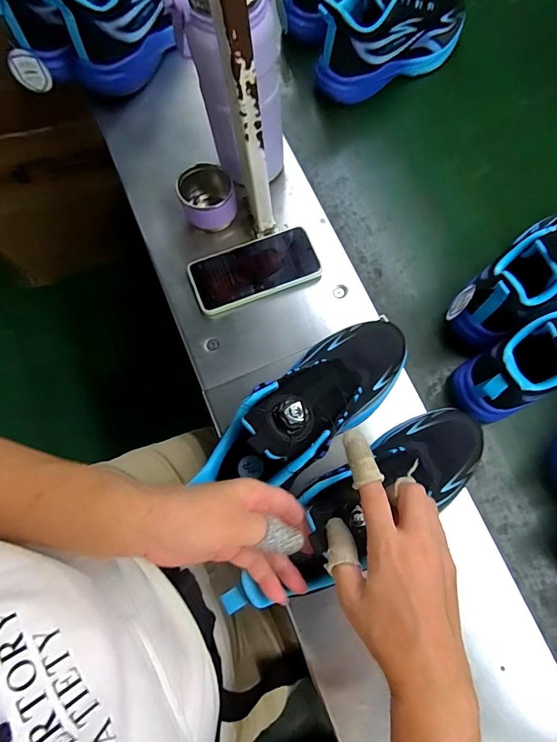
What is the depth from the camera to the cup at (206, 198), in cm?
51.0
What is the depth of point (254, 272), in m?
0.505
